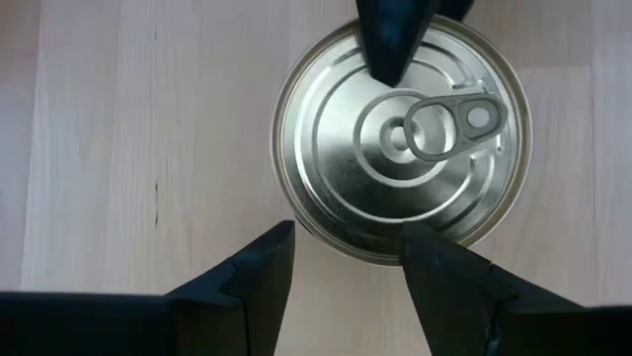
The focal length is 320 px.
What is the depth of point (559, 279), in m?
0.127
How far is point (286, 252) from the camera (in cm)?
8.7
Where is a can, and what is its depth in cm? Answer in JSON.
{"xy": [354, 127], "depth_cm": 9.7}
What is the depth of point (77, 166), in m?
0.150
